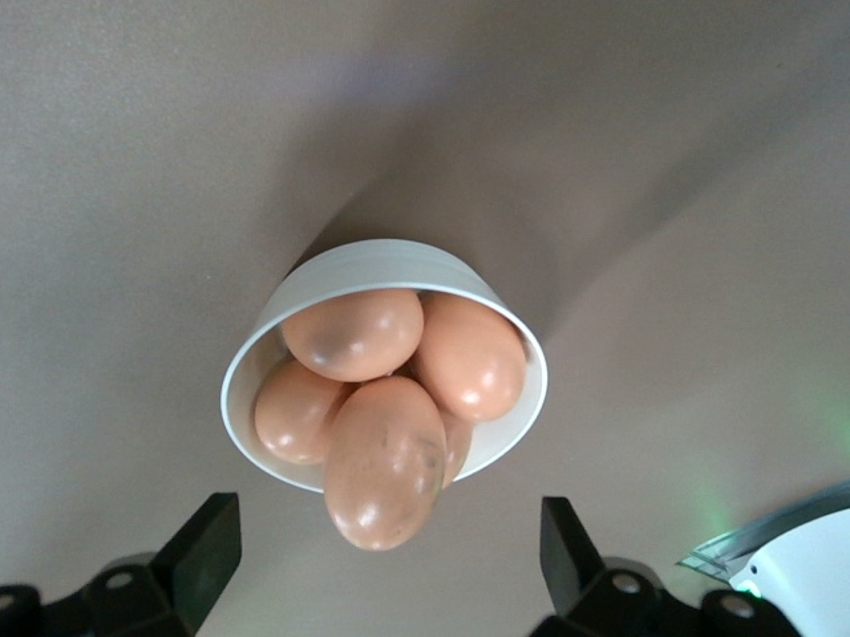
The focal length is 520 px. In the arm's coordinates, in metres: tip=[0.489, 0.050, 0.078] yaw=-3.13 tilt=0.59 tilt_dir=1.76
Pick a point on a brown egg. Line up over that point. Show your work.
Brown egg: pixel (385, 465)
Spot straight below the gripper: (393, 502)
Gap right in the picture ≈ -0.001 m
Gap up in the picture ≈ 0.008 m
Picture right, in the arm's axes = (cos(yaw), sin(yaw)) = (cos(-3.13), sin(-3.13)) = (-1.000, -0.012)
Picture up, in the arm's axes = (-sin(yaw), cos(yaw)) = (0.012, -1.000)
Move = gap right × picture right + gap up × picture up = -0.001 × (-1.000, -0.012) + 0.008 × (0.012, -1.000) = (0.001, -0.008) m
Goal = tip + move = (0.489, 0.050) + (0.001, -0.008) = (0.490, 0.042) m
Distance to move = √(0.001² + (-0.008)²) = 0.008 m
Lined up to begin with (within 0.02 m)? 0.008 < 0.02, so yes
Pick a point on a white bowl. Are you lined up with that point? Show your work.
White bowl: pixel (376, 264)
Spot straight below the gripper: (393, 502)
Gap right in the picture ≈ 0.002 m
Gap up in the picture ≈ 0.057 m
Picture right, in the arm's axes = (cos(yaw), sin(yaw)) = (cos(-3.13), sin(-3.13)) = (-1.000, -0.012)
Picture up, in the arm's axes = (-sin(yaw), cos(yaw)) = (0.012, -1.000)
Move = gap right × picture right + gap up × picture up = 0.002 × (-1.000, -0.012) + 0.057 × (0.012, -1.000) = (-0.001, -0.057) m
Goal = tip + move = (0.489, 0.050) + (-0.001, -0.057) = (0.488, -0.007) m
Distance to move = √((-0.001)² + (-0.057)²) = 0.057 m
Lined up (within 0.02 m)? 0.057 ≥ 0.02, so no
